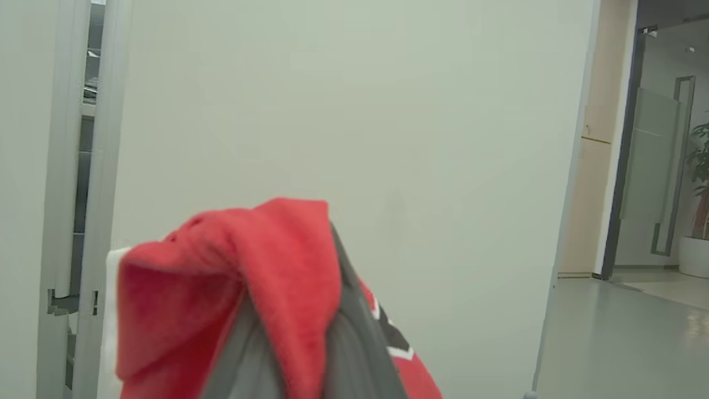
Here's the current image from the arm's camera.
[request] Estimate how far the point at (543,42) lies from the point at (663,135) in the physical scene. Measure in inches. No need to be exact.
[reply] Straight line: 168 in.
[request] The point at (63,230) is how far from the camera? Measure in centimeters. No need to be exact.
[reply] The camera is 50 cm from the point at (63,230).
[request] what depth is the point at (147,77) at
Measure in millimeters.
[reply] 540 mm, roughly.
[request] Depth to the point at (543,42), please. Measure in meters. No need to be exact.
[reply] About 0.96 m from the camera.
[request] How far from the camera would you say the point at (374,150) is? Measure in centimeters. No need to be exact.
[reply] Close to 75 cm.
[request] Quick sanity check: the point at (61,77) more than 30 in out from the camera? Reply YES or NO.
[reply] NO
